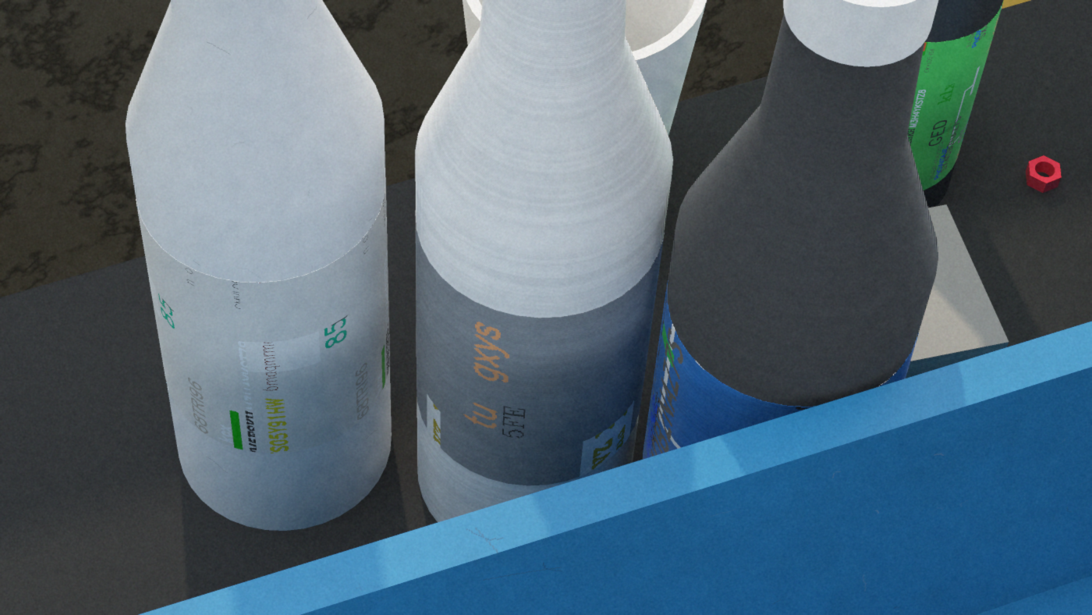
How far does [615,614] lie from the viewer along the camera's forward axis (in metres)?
0.54

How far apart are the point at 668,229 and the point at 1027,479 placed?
0.17 meters

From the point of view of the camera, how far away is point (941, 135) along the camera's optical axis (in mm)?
670

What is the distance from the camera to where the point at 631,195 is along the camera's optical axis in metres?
0.52

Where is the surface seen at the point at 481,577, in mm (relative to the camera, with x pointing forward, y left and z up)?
(497, 14, -58)

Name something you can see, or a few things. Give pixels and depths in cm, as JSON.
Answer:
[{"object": "nut", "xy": [1045, 168], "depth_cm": 71.4}]

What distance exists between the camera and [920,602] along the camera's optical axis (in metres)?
0.60

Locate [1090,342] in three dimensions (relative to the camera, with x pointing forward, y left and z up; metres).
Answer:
(0.530, -0.126, -0.008)

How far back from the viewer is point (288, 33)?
1.620ft

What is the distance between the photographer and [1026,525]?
58.5 centimetres

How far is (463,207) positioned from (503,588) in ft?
0.28

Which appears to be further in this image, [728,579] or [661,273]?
[661,273]

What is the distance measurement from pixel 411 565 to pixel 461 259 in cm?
7.7

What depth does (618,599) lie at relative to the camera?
53.1cm

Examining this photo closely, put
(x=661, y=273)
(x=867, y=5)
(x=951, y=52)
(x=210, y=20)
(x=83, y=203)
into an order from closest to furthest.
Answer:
(x=867, y=5) < (x=210, y=20) < (x=951, y=52) < (x=661, y=273) < (x=83, y=203)

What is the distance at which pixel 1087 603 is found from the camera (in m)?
0.62

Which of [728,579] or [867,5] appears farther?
[728,579]

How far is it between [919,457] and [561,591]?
0.292ft
